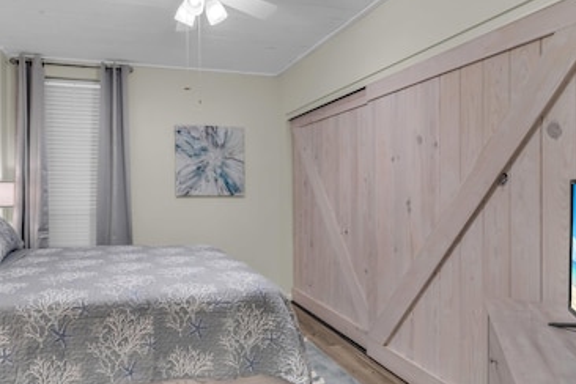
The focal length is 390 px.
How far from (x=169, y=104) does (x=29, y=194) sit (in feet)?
5.32

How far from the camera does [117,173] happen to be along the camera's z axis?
363 cm

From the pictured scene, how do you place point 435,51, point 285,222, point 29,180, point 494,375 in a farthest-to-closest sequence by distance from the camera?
1. point 285,222
2. point 29,180
3. point 435,51
4. point 494,375

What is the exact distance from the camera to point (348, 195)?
3.32m

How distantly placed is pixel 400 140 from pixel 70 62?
307 centimetres

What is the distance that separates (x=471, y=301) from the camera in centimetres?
229

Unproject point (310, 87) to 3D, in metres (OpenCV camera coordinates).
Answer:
(0.17, -0.99, 3.74)

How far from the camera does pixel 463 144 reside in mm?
2278

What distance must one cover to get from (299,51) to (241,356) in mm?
2776

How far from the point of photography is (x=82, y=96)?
358cm

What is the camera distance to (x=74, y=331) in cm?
160

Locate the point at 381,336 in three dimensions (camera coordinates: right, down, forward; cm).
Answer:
(59, 97, 292)

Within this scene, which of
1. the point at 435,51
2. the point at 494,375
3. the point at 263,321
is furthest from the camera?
the point at 435,51

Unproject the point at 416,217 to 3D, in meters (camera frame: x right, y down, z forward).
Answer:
(0.74, 0.15, 2.60)

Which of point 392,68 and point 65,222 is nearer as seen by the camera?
point 392,68

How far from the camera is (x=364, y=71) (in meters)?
2.98

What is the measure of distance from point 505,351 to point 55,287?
5.96ft

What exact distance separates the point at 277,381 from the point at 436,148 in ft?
5.04

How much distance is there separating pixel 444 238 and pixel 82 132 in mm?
3247

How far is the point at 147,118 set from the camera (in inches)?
151

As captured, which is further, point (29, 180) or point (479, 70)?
point (29, 180)

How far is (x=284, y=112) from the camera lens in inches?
171

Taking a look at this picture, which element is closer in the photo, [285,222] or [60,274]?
[60,274]
